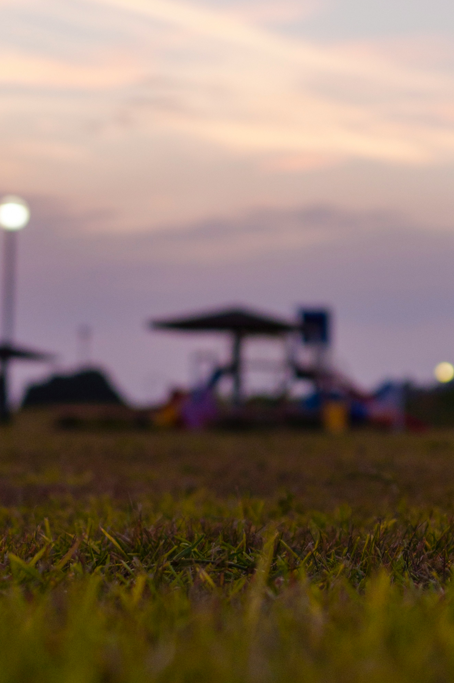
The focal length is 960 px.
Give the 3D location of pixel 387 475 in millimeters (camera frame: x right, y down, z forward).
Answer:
(1578, 1311, 9430)

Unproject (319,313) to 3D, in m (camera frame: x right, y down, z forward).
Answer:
(3.43, -1.03, 35.22)

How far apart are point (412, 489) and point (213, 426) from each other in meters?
18.3

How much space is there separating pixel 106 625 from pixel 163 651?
0.60 meters

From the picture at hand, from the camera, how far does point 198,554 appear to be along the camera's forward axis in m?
4.61

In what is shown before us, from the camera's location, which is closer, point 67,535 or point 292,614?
point 292,614

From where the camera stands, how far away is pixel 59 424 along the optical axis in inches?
1027

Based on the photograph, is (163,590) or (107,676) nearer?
(107,676)

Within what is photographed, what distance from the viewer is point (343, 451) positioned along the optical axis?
1563 centimetres

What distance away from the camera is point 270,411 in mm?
29285

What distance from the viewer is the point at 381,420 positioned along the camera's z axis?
31379 mm

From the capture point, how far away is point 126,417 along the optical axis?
90.9ft

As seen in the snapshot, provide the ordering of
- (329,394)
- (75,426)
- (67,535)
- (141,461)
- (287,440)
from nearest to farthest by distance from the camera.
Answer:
(67,535) → (141,461) → (287,440) → (75,426) → (329,394)

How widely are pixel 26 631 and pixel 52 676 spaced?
17.5 inches

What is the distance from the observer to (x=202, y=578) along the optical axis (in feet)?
13.5

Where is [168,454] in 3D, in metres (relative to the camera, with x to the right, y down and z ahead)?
(-0.90, 1.76, 14.98)

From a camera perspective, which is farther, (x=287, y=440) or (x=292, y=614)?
(x=287, y=440)

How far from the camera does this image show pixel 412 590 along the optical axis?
3655mm

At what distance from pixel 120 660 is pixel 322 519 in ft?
12.0

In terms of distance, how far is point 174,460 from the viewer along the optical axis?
13.8 m

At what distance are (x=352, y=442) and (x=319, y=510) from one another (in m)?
12.0

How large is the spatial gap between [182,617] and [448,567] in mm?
1531

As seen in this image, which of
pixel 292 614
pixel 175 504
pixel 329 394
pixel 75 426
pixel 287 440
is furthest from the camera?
pixel 329 394
